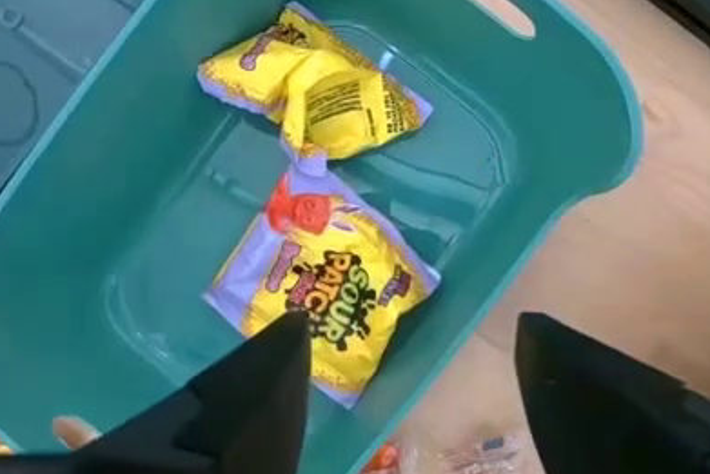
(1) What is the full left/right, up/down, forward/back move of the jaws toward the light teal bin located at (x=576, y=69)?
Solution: The fingertips need to go 5.7cm right, 3.8cm up and 9.2cm forward.
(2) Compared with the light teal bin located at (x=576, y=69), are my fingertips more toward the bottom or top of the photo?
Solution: The fingertips are closer to the bottom edge than the light teal bin located at (x=576, y=69).
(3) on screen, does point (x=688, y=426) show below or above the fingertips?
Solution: In the shot, point (x=688, y=426) is below the fingertips.
